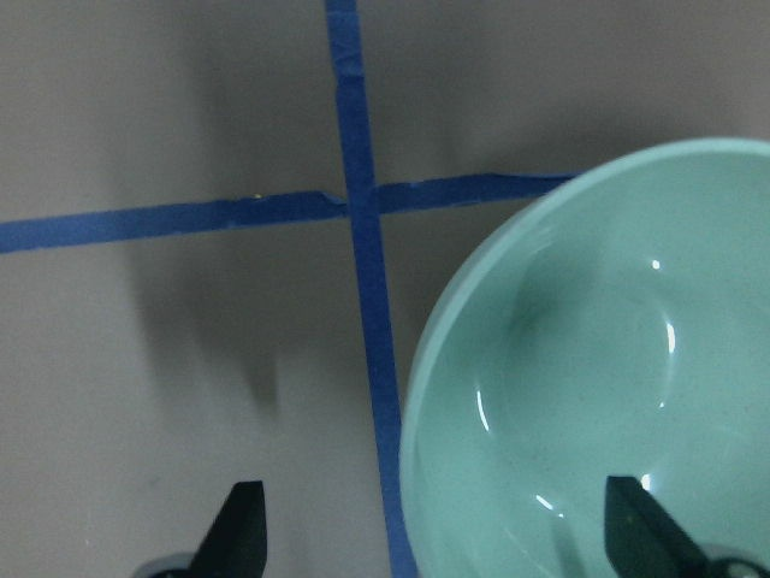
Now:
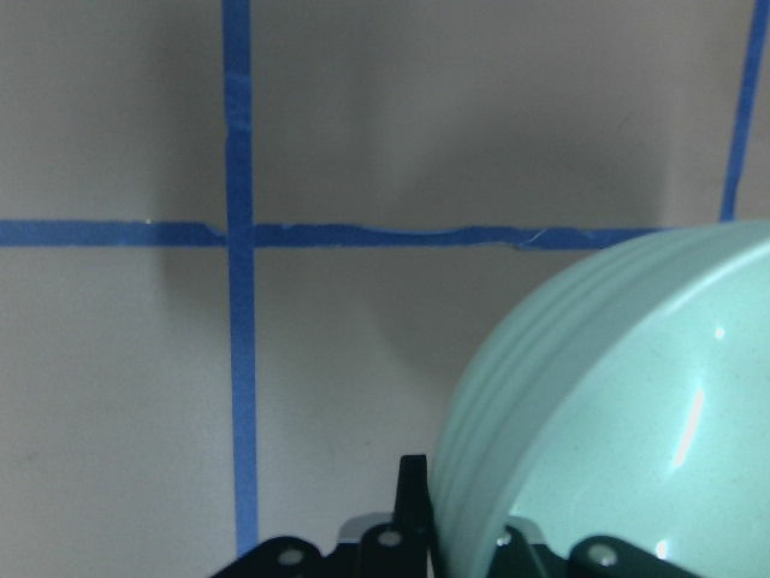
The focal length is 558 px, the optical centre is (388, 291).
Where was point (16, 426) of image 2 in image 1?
[136, 449]
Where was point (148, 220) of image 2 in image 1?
[258, 195]
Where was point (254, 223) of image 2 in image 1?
[377, 184]
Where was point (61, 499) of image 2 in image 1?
[192, 530]
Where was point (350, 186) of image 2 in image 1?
[484, 126]
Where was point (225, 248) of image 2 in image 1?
[347, 219]
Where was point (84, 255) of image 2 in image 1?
[193, 243]
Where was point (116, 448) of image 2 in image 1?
[246, 467]
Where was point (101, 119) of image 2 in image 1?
[197, 83]
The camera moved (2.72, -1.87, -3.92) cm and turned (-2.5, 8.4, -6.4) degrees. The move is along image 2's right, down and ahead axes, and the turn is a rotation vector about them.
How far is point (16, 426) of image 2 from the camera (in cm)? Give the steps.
Same point in image 1: (136, 449)
Lens distortion: small
Without the rotation = (136, 449) rotated by (2.5, -8.4, 6.4) degrees = (17, 399)
Parallax in y = 399 - 426 = -27 px
Pixels from centre = 399 - 291 = 108 px
Depth = (focal length * move down - pixels from centre * move ahead) / parallax = (558 * (-1.87) - 108 * (-3.92)) / (-27) = (-1043.46 - (-423.36)) / (-27) = -620.1 / (-27) = 23.0 cm
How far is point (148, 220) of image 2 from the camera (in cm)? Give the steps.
Same point in image 1: (258, 195)
Lens distortion: small
Without the rotation = (258, 195) rotated by (2.5, -8.4, 6.4) degrees = (180, 145)
Parallax in y = 145 - 220 = -75 px
Pixels from centre = 145 - 291 = -146 px
Depth = (focal length * move down - pixels from centre * move ahead) / parallax = (558 * (-1.87) - (-146) * (-3.92)) / (-75) = (-1043.46 - 572.32) / (-75) = -1615.78 / (-75) = 21.5 cm
